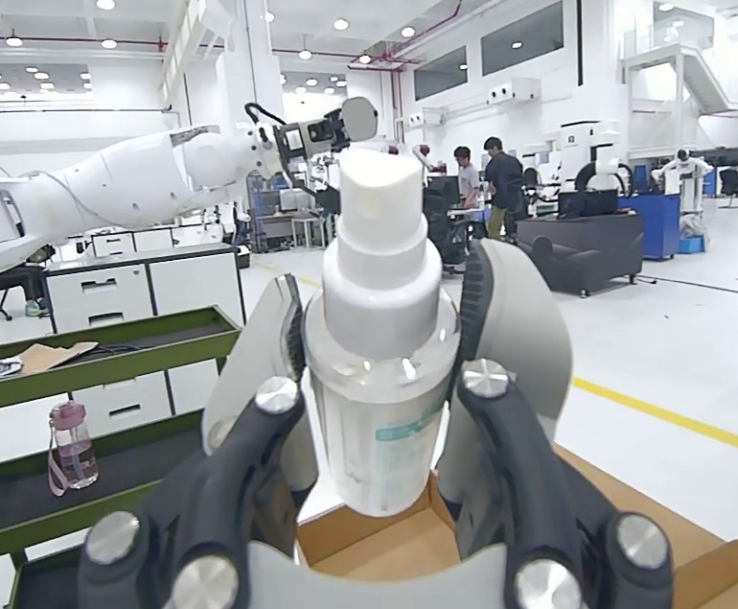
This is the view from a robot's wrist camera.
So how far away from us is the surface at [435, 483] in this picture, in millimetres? 684
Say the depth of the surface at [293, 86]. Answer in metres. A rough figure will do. 6.81
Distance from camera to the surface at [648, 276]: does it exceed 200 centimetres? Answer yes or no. Yes
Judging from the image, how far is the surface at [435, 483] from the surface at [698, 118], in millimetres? 6975
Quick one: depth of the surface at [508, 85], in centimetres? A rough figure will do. 644
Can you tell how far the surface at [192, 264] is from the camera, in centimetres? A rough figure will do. 186
